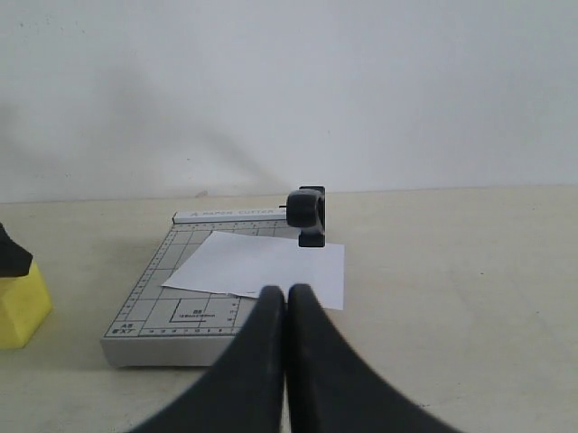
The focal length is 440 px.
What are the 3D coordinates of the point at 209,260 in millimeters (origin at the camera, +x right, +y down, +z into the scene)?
(-86, 68, 486)

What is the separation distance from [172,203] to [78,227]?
144 millimetres

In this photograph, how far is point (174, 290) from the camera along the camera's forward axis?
17.43 inches

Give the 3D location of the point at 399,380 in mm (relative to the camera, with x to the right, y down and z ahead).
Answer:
(92, 150, 368)

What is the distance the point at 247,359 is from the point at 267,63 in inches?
23.54

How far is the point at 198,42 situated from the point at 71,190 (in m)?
0.347

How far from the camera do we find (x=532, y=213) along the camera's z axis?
598 mm

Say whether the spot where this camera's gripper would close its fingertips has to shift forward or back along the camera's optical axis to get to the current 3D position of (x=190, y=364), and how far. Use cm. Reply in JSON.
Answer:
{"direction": "forward", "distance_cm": 27.3}

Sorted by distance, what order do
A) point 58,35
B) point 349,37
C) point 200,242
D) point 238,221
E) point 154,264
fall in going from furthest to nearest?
point 58,35, point 349,37, point 238,221, point 200,242, point 154,264

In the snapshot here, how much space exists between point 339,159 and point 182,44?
0.930 ft

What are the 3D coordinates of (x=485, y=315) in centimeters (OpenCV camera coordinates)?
(18.9, 11.2, 42.9)

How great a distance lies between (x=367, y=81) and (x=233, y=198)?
10.95 inches

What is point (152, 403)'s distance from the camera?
36.9 cm

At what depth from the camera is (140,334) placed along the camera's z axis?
1.279ft

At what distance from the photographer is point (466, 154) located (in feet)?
2.189

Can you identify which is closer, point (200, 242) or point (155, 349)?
point (155, 349)

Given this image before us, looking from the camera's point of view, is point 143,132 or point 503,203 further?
point 143,132

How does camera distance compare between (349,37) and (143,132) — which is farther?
(143,132)

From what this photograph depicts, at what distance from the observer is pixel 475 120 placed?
2.107 ft

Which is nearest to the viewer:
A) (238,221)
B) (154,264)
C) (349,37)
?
(154,264)

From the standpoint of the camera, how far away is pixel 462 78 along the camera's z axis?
2.026 ft

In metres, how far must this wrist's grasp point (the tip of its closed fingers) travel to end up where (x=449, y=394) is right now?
0.292

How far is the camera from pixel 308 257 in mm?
476

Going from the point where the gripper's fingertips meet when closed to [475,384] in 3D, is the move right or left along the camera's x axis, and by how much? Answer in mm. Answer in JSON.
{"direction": "right", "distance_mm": 150}

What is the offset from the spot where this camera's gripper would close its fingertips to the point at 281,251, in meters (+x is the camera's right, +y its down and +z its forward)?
(-0.007, 0.027, 0.371)

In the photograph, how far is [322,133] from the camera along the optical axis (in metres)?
0.675
